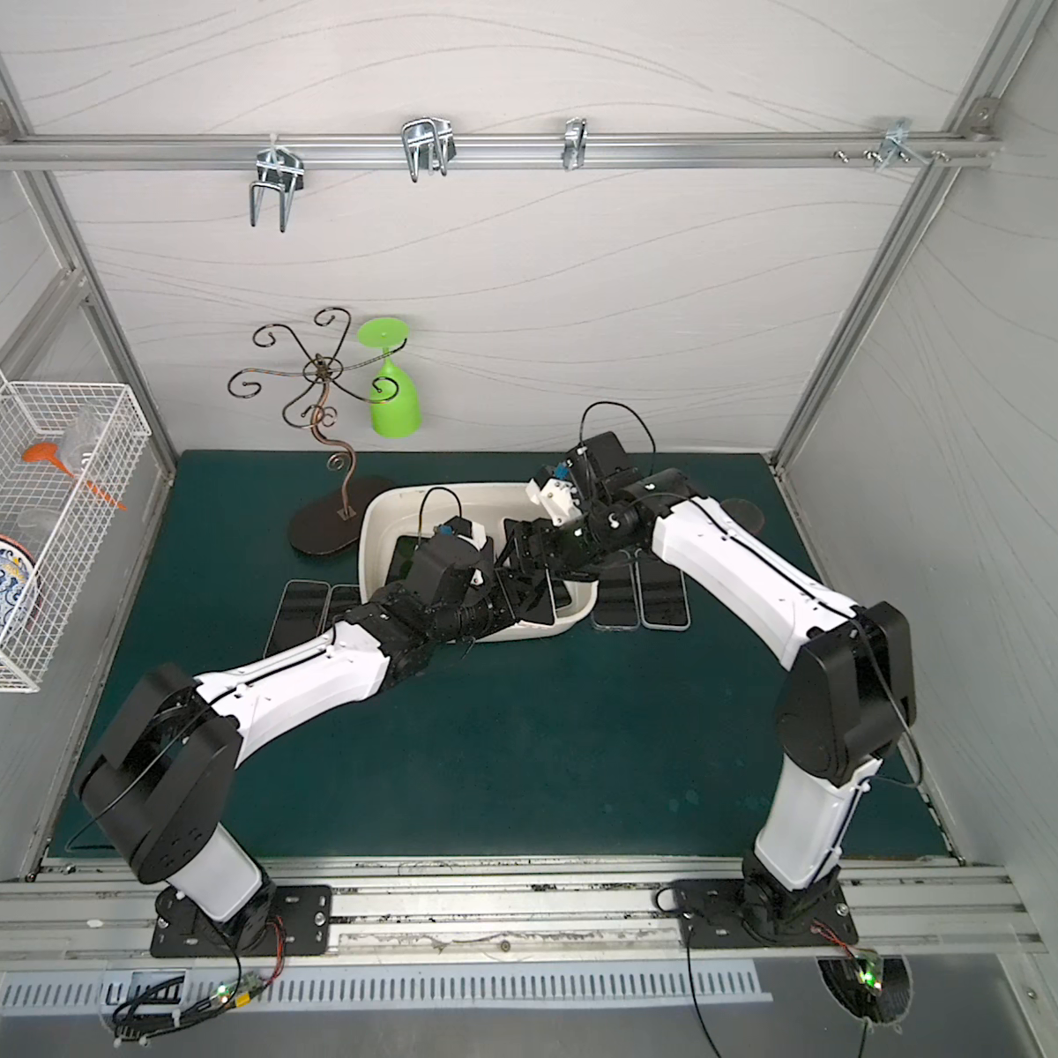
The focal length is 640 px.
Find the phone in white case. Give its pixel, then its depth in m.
(620, 611), 1.013 m
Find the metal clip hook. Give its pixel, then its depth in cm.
(429, 142), 78.3 cm
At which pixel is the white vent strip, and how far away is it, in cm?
(722, 982), 71.6 cm
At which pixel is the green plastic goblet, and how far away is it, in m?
(396, 406), 1.012 m
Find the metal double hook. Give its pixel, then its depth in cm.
(275, 166), 79.9 cm
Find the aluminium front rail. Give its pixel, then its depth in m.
(391, 913), 0.764 m
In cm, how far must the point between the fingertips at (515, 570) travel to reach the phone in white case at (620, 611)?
23.8
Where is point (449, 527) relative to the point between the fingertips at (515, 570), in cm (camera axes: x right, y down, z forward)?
-8.9, -6.0, -7.7
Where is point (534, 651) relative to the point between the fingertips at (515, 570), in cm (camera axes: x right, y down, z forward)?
4.0, 13.3, 11.3
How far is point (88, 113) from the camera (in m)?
0.817
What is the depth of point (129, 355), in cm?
106.8
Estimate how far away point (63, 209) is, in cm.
88.6
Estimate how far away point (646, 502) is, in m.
0.631
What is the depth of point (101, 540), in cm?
71.3
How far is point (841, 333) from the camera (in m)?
1.049
